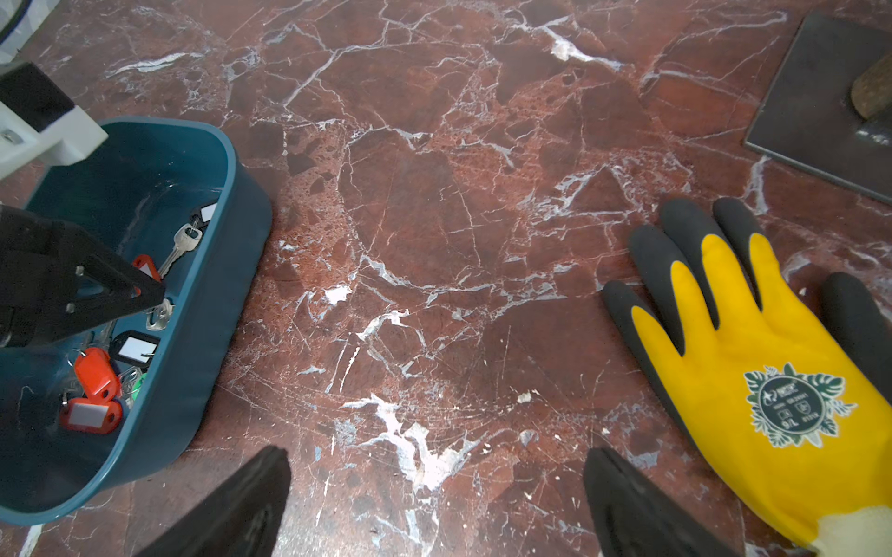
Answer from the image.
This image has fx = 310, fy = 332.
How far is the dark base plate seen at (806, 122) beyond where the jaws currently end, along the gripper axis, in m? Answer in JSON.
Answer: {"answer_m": 0.203}
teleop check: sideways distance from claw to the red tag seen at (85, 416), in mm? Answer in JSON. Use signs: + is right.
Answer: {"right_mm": -272}
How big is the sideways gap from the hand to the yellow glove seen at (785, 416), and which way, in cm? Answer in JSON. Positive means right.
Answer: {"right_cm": 18.7}
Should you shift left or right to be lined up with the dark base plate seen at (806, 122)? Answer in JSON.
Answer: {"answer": "right"}
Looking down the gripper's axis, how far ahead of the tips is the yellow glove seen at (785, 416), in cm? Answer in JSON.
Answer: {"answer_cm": 5.9}
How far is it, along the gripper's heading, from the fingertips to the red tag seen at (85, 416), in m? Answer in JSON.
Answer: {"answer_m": 0.107}
